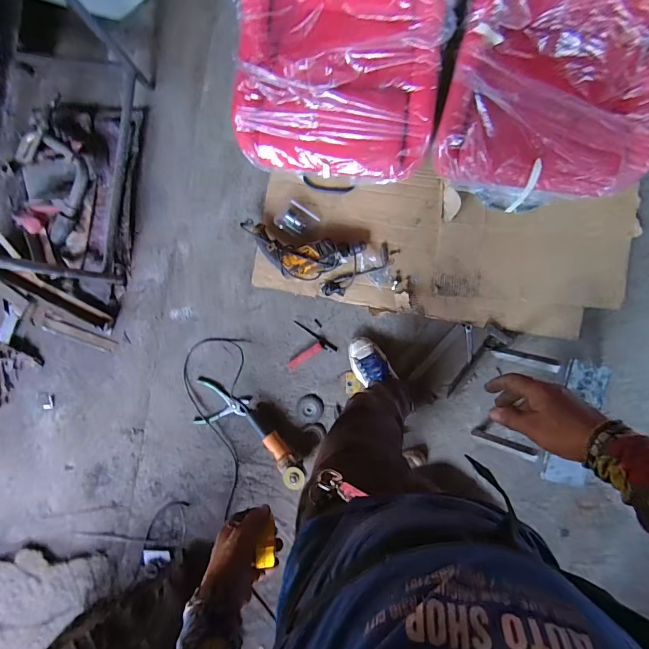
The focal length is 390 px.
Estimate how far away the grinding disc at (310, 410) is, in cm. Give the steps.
Edge pixels: (310, 393), (310, 422)
Physical size across the line of sight: about 9.2 cm
Apparent size = 422 - 393 = 29 px
Depth = focal length * physical size / apparent size = 390 * 9.2 / 29 = 123.7 cm
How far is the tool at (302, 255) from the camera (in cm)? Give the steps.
Edge pixels: (240, 223), (364, 249)
Physical size across the line of sight: about 38.8 cm
Apparent size = sqrt((364 - 240)^2 + (249 - 223)^2) = 127 px
Depth = focal length * physical size / apparent size = 390 * 38.8 / 127 = 119.1 cm
